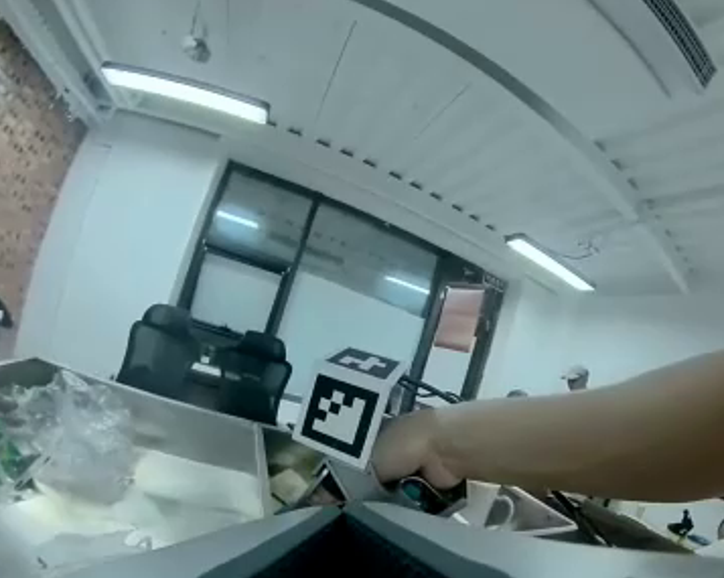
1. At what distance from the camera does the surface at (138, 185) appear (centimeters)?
221.6 centimeters.
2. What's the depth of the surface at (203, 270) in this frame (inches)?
106.4 inches.
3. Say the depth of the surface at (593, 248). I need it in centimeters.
273.8 centimeters.
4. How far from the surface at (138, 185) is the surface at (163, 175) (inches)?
9.0 inches.
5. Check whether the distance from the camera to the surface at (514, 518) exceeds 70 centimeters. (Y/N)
N.
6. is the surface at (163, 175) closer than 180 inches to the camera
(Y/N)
Y.
